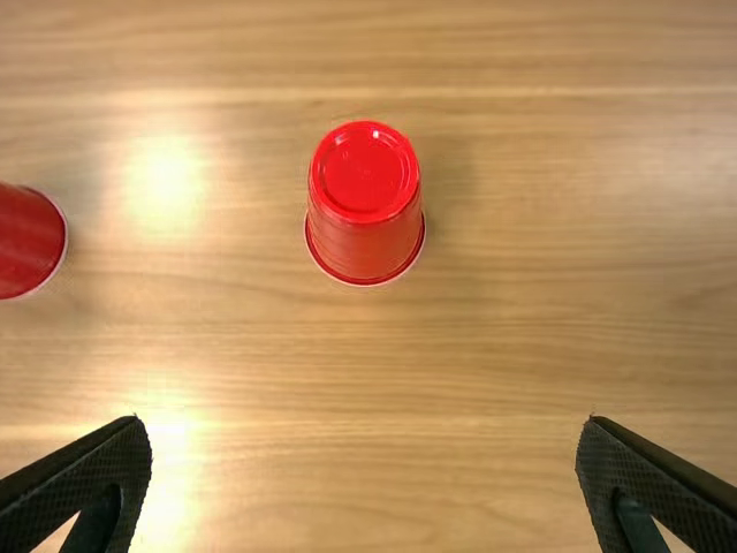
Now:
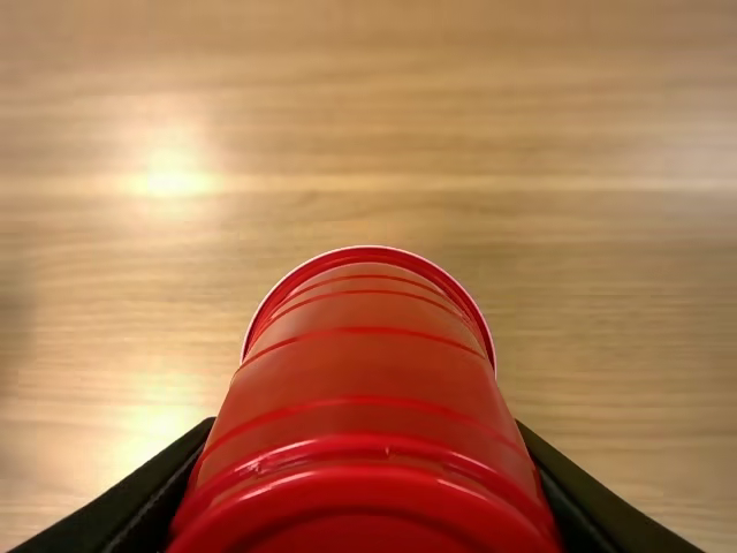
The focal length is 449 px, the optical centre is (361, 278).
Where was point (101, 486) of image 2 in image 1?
[158, 316]
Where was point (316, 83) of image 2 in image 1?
[318, 23]
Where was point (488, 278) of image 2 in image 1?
[449, 158]
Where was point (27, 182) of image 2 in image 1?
[98, 96]
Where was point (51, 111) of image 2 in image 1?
[116, 44]
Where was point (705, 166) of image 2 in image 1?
[606, 78]
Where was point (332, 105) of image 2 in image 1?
[330, 38]
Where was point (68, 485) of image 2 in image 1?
[132, 316]
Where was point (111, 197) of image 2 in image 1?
[163, 106]
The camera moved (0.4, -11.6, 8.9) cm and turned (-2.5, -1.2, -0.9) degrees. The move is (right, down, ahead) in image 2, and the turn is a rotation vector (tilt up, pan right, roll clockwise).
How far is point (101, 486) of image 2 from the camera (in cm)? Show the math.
Same point in image 1: (158, 316)
Lens distortion: small
Corrected for the turn = (158, 316) rotated by (2.5, 1.2, 0.9) degrees = (169, 293)
Parallax in y = 293 - 486 = -193 px
Pixels from centre = 293 - 278 = 15 px
Depth = (focal length × move down - pixels from centre × move ahead) / parallax = (449 × (-11.6) - 15 × 8.9) / (-193) = (-5208.4 - 133.5) / (-193) = -5341.9 / (-193) = 27.7 cm
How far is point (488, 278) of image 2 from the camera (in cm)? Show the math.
Same point in image 1: (449, 158)
Lens distortion: small
Corrected for the turn = (449, 158) rotated by (2.5, 1.2, 0.9) degrees = (462, 138)
Parallax in y = 138 - 278 = -140 px
Pixels from centre = 138 - 278 = -140 px
Depth = (focal length × move down - pixels from centre × move ahead) / parallax = (449 × (-11.6) - (-140) × 8.9) / (-140) = (-5208.4 - (-1246)) / (-140) = -3962.4 / (-140) = 28.3 cm
